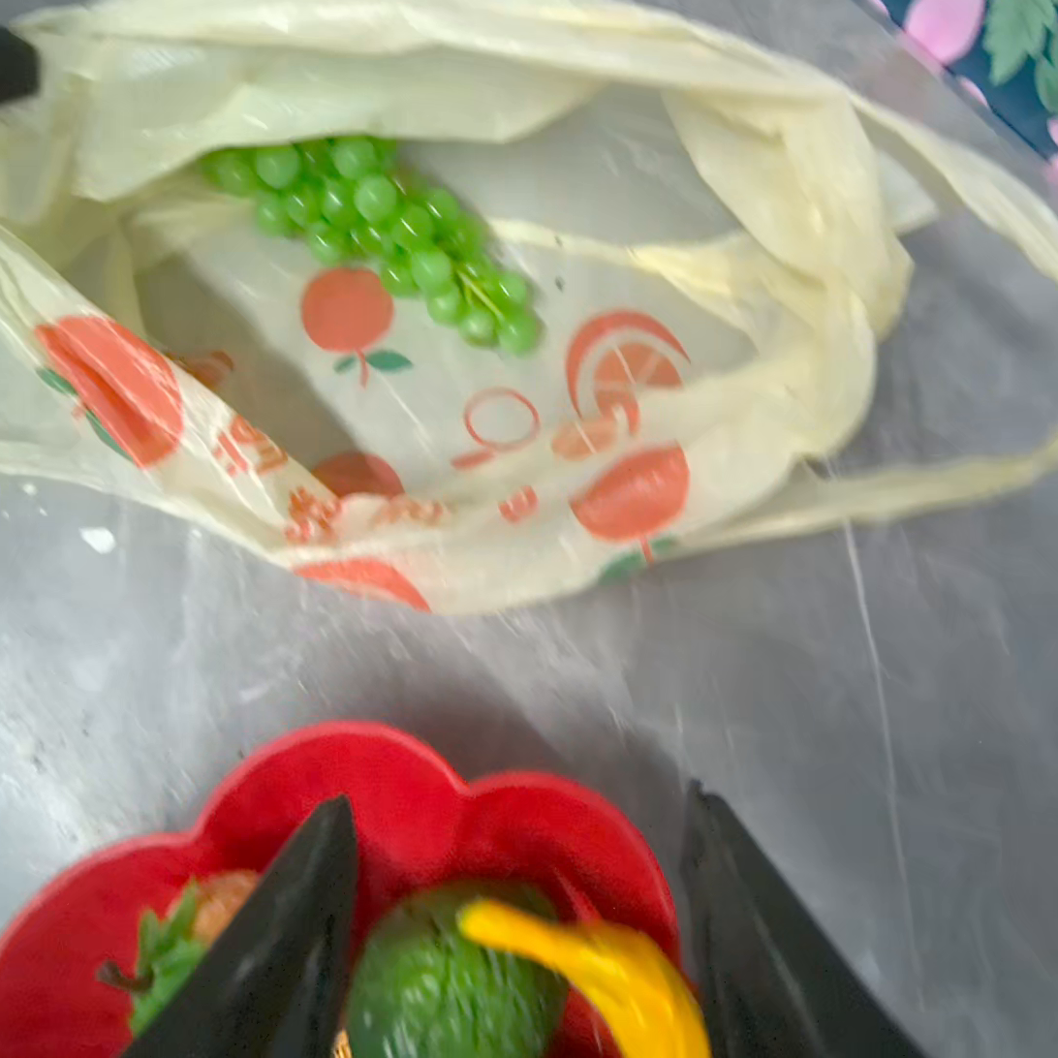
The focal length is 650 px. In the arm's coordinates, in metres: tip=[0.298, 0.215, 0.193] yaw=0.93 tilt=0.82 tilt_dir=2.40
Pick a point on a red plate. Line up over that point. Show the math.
Red plate: pixel (399, 770)
Spot straight below the gripper: (451, 752)
Offset right in the image ≈ -0.019 m
Offset up in the image ≈ -0.003 m
Image right, in the arm's axes = (cos(yaw), sin(yaw)) = (cos(0.93), sin(0.93)) = (0.598, 0.802)
Image up, in the arm's axes = (-sin(yaw), cos(yaw)) = (-0.802, 0.598)
Move = offset right × image right + offset up × image up = -0.019 × (0.598, 0.802) + (-0.003) × (-0.802, 0.598) = (-0.009, -0.017) m
Target = tip + move = (0.298, 0.215) + (-0.009, -0.017) = (0.289, 0.198) m
Distance to move = √((-0.009)² + (-0.017)²) = 0.019 m
Lined up before the move (within 0.02 m)? 0.019 < 0.02, so yes
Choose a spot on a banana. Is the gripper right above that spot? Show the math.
Banana: pixel (591, 972)
Spot straight below the gripper: (451, 752)
Offset right in the image ≈ 0.040 m
Offset up in the image ≈ -0.054 m
Image right, in the arm's axes = (cos(yaw), sin(yaw)) = (cos(0.93), sin(0.93)) = (0.598, 0.802)
Image up, in the arm's axes = (-sin(yaw), cos(yaw)) = (-0.802, 0.598)
Move = offset right × image right + offset up × image up = 0.040 × (0.598, 0.802) + (-0.054) × (-0.802, 0.598) = (0.067, 0.000) m
Target = tip + move = (0.298, 0.215) + (0.067, 0.000) = (0.365, 0.215) m
Distance to move = √(0.067² + 0.000²) = 0.067 m
Lined up (within 0.02 m)? 0.067 ≥ 0.02, so no
